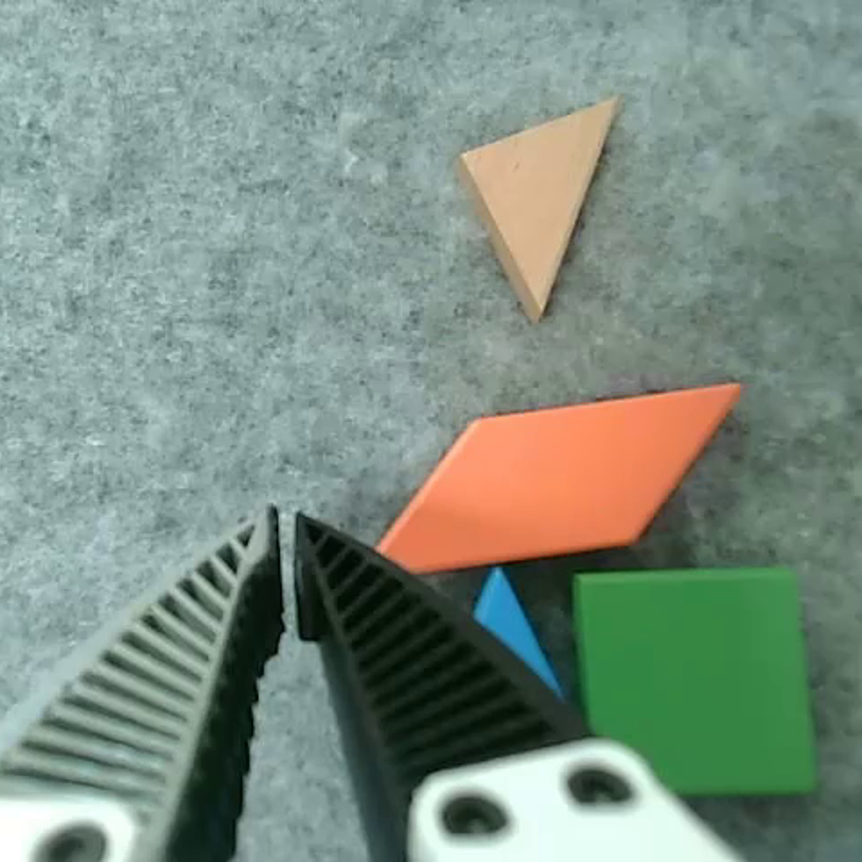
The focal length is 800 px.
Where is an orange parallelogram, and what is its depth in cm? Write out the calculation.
Position in the image: (559, 480)
Edges: (551, 408), (571, 552)
Span in the image = √((571 − 551)² + (552 − 408)²) = 145 px
Actual span ≈ 2.4 cm
Depth = focal length × actual span ÷ span in the image = 800 × 2.4 ÷ 145 = 13.2 cm
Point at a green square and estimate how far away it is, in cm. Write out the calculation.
Position in the image: (692, 656)
Edges: (583, 687), (805, 679)
Span in the image = √((805 − 583)² + (687 − 679)²) = 222 px
Actual span ≈ 3.6 cm
Depth = focal length × actual span ÷ span in the image = 800 × 3.6 ÷ 222 = 13.0 cm
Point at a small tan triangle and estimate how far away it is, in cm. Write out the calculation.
Position in the image: (528, 180)
Edges: (460, 167), (578, 210)
Span in the image = √((578 − 460)² + (210 − 167)²) = 126 px
Actual span ≈ 2.4 cm
Depth = focal length × actual span ÷ span in the image = 800 × 2.4 ÷ 126 = 15.2 cm
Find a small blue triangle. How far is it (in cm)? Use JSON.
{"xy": [500, 611], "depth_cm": 13.1}
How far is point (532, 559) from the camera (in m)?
0.148
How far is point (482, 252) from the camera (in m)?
0.157
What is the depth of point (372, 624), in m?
0.101
